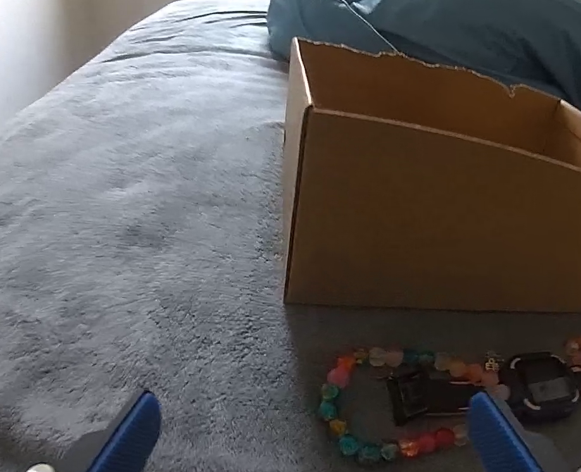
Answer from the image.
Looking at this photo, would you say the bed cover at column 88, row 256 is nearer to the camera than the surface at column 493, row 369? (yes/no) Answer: No.
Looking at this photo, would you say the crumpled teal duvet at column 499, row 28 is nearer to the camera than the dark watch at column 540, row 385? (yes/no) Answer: No.
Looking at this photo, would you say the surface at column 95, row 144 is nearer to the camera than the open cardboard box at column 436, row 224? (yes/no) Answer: No.
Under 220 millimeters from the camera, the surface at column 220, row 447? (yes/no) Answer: Yes.
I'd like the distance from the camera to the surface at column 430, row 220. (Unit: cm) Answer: 17.6
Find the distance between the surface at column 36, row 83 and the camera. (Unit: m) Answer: 1.382
